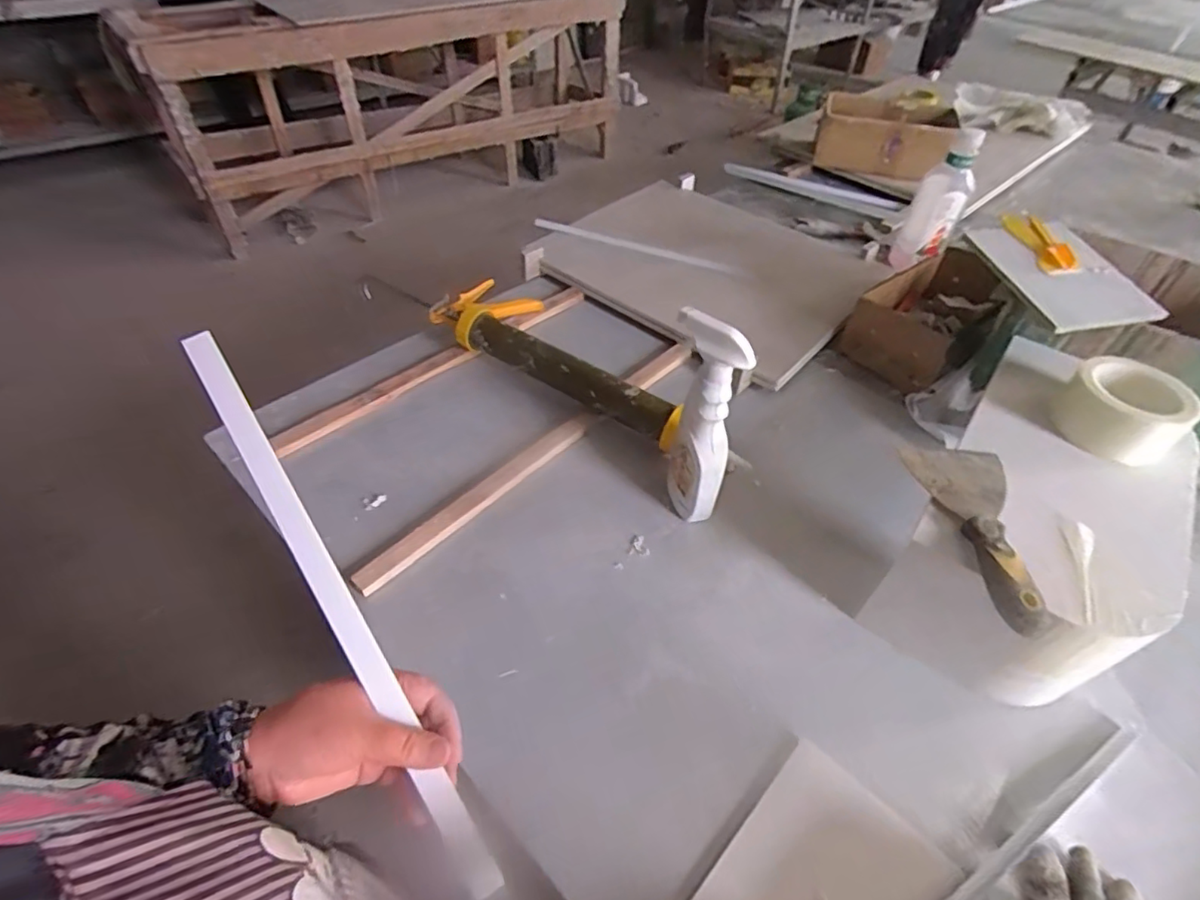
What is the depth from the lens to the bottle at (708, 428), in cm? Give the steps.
Edges: (709, 315), (693, 523)
Actual span across the view ~ 22.7 cm
Span in the image = sqrt((709 - 693)**2 + (523 - 315)**2) = 209 px
Focal length ~ 590 px
Depth = focal length * actual span / span in the image = 590 * 22.7 / 209 = 64.1 cm
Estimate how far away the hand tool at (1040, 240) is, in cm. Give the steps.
Edges: (1014, 214), (1067, 273)
Actual span across the view ~ 9.9 cm
Span in the image = sqrt((1067 - 1014)**2 + (273 - 214)**2) = 79 px
Depth = focal length * actual span / span in the image = 590 * 9.9 / 79 = 73.9 cm
